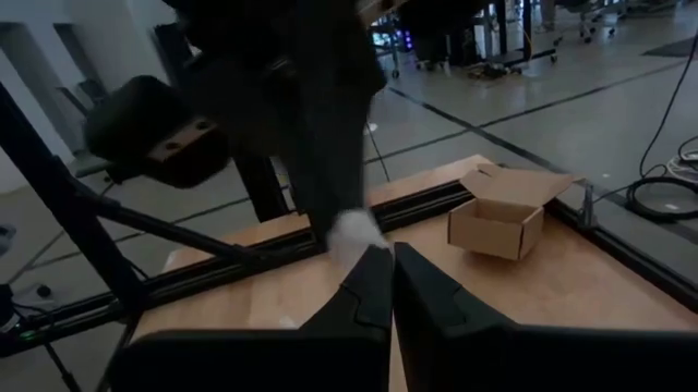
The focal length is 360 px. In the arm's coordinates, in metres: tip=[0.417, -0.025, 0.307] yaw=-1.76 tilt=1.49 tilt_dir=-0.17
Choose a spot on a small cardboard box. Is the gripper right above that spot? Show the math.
Small cardboard box: at (495, 223)
Going straight down, the gripper lands: below the picture
Gap right in the picture ≈ 0.132 m
Gap up in the picture ≈ 0.324 m
Picture right, in the arm's axes = (cos(yaw), sin(yaw)) = (cos(-1.76), sin(-1.76)) = (-0.188, -0.982)
Picture up, in the arm's axes = (-sin(yaw), cos(yaw)) = (0.982, -0.188)
Move = gap right · picture right + gap up · picture up = 0.132 · (-0.188, -0.982) + 0.324 · (0.982, -0.188) = (0.293, -0.191) m
Target = tip + move = (0.417, -0.025) + (0.293, -0.191) = (0.710, -0.216) m
Length of the move = √(0.293² + (-0.191)²) = 0.350 m
Lined up (within 0.02 m)? 0.350 ≥ 0.02, so no
